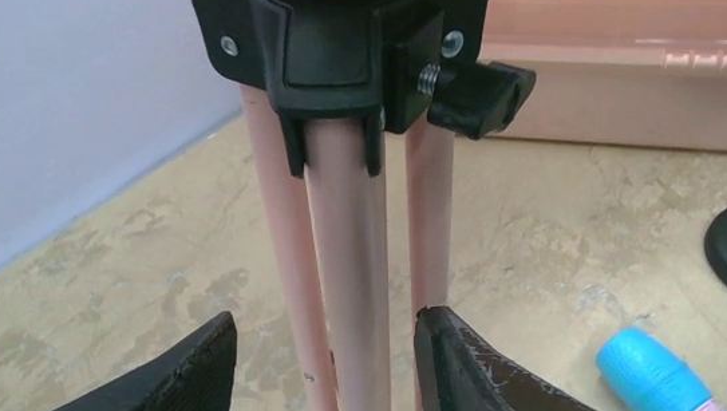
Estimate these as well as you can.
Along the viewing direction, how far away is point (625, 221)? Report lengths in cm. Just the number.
48.3
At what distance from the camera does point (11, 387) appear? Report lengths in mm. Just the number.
435
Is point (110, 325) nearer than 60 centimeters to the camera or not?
yes
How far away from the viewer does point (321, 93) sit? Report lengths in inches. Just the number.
4.4
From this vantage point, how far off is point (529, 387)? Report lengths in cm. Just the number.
9.7
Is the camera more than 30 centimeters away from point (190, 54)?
yes
